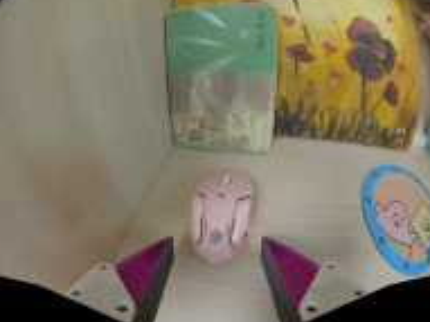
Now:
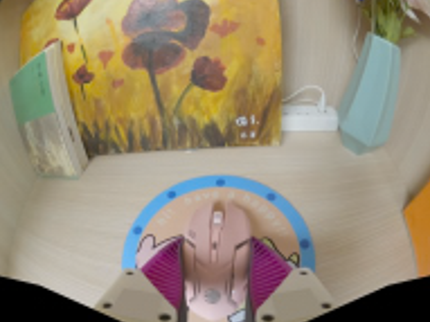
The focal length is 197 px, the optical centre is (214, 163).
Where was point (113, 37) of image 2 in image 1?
[339, 36]
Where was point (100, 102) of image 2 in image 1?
[314, 84]
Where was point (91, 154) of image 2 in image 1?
[278, 132]
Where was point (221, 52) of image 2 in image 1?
[399, 82]
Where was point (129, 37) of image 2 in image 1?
[352, 44]
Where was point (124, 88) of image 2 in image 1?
[341, 82]
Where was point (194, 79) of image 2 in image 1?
[385, 94]
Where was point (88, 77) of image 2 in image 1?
[307, 58]
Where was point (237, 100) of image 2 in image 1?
[400, 116]
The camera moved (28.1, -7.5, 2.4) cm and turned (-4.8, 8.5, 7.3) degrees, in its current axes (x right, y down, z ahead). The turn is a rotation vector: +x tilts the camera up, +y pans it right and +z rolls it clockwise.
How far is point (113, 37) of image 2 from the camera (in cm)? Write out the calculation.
Same point in image 1: (339, 36)
Lens distortion: too large to triangulate
Estimated depth ≈ 20.1 cm
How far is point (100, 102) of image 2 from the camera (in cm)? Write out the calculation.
Same point in image 1: (314, 84)
Lens distortion: too large to triangulate
Estimated depth ≈ 25.8 cm
